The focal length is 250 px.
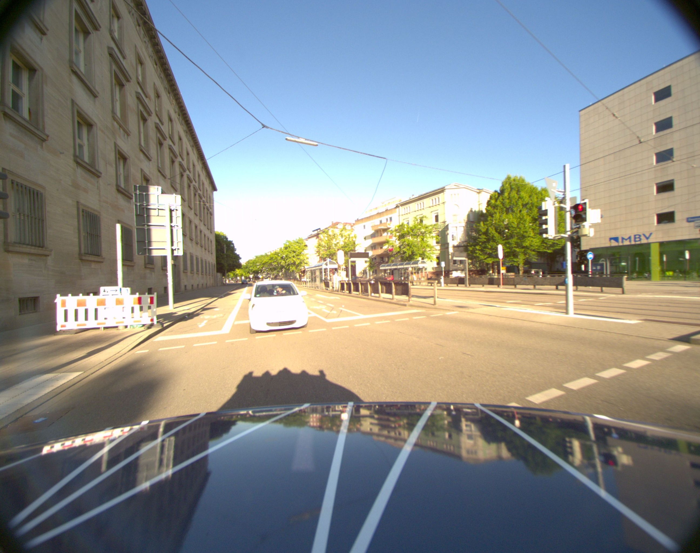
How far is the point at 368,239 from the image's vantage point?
2341 inches

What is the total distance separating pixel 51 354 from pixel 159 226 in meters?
8.95

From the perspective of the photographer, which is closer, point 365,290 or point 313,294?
point 365,290

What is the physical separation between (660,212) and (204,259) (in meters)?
57.1

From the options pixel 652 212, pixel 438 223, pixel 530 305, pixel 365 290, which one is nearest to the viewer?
pixel 530 305

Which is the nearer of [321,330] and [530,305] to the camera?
[321,330]

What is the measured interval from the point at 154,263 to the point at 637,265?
49538mm

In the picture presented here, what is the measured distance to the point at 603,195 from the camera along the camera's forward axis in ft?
101

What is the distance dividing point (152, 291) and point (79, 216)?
8663 mm

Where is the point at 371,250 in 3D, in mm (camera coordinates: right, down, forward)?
(4893, -6873, 58793)

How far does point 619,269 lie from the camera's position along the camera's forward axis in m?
30.4

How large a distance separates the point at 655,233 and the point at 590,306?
29.4 m

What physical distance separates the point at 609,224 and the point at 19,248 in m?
48.4

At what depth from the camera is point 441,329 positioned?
707 centimetres

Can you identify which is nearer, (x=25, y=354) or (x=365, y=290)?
(x=25, y=354)

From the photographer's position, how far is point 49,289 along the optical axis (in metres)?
8.77

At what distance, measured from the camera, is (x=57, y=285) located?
9090 millimetres

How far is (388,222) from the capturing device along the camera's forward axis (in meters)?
51.8

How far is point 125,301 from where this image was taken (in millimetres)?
7828

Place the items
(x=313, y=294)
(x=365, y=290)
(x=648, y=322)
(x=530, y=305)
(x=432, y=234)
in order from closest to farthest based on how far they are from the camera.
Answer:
1. (x=648, y=322)
2. (x=530, y=305)
3. (x=365, y=290)
4. (x=313, y=294)
5. (x=432, y=234)

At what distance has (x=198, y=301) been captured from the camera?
18.7 meters

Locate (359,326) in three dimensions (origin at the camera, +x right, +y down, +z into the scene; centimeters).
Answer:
(27, 153, 788)

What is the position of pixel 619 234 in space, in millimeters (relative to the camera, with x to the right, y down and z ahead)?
(32359, -5374, 29615)
